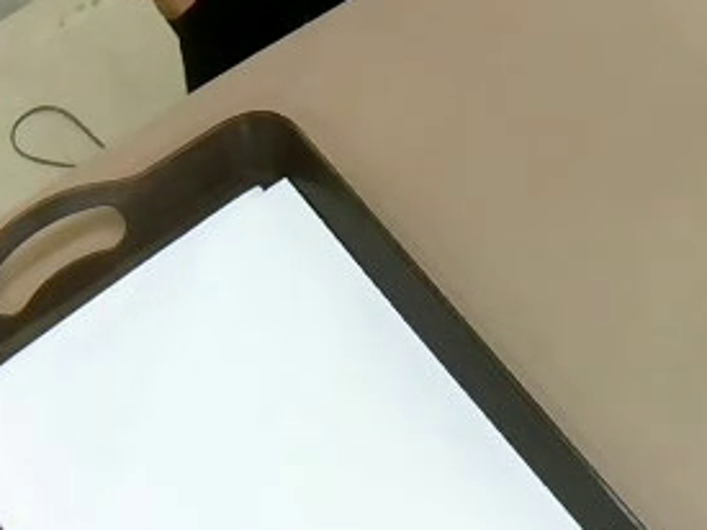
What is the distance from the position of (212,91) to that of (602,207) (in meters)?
0.233

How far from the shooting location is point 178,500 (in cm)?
42.8

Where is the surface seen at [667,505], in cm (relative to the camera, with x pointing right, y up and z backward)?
(15.0, -11.6, -42.1)

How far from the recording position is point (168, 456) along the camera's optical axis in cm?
43.7

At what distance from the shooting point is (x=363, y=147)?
0.512 m

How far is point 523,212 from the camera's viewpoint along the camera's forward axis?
0.491 metres

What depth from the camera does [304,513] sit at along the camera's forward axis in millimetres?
423

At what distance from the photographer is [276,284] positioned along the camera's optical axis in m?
0.474

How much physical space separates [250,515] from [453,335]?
0.423 ft

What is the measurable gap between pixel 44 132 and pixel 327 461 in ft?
4.214

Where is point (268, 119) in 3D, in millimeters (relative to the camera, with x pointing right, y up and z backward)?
(-46, 77, -488)

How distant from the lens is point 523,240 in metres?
0.484

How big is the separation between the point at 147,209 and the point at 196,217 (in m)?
0.026

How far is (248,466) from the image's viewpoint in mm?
434

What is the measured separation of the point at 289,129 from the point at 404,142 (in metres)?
0.068

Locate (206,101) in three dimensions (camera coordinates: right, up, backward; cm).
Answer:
(-8.6, 9.5, -53.1)

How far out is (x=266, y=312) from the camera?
0.467 metres

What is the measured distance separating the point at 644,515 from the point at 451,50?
287 mm
